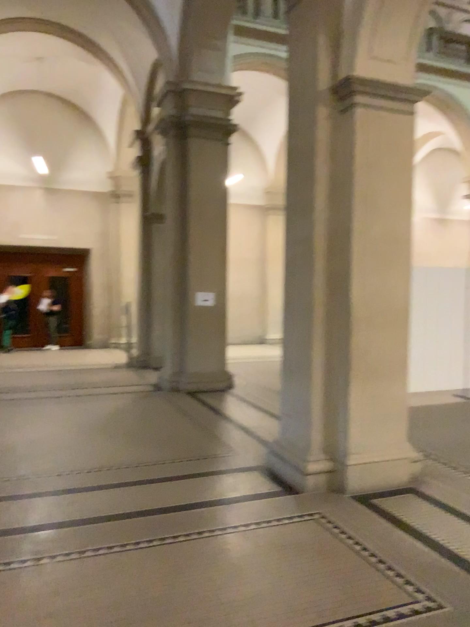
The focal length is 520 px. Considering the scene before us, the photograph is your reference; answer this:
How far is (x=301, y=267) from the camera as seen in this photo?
13.8 ft

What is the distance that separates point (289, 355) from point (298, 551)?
1.62m

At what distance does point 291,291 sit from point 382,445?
4.73 ft

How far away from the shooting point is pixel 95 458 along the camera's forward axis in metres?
4.76

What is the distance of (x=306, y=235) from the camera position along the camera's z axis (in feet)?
13.7

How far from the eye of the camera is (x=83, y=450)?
16.3ft

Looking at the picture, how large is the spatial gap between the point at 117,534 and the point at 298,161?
301 centimetres

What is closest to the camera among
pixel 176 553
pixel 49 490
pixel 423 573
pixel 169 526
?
pixel 423 573

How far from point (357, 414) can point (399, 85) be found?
2.59m

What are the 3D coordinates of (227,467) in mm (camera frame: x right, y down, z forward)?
(-72, 1352, 4543)

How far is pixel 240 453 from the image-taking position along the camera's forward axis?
4.92 metres

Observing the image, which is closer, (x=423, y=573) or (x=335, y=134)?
(x=423, y=573)

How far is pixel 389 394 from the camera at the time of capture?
424cm

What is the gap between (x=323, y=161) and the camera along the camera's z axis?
411cm

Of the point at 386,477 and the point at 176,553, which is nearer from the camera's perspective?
the point at 176,553

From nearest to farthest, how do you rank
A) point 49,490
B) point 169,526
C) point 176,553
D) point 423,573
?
1. point 423,573
2. point 176,553
3. point 169,526
4. point 49,490

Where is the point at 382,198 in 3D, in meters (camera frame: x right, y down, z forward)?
(1.15, -0.89, 4.14)

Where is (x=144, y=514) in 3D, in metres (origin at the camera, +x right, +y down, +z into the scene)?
(-0.63, 1.39, 3.60)

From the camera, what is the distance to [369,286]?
4117 millimetres

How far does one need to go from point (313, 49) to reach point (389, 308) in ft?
6.96

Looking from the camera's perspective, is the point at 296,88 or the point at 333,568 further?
the point at 296,88

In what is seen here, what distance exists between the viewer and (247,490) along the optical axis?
13.3 feet

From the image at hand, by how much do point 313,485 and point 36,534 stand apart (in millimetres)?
2005
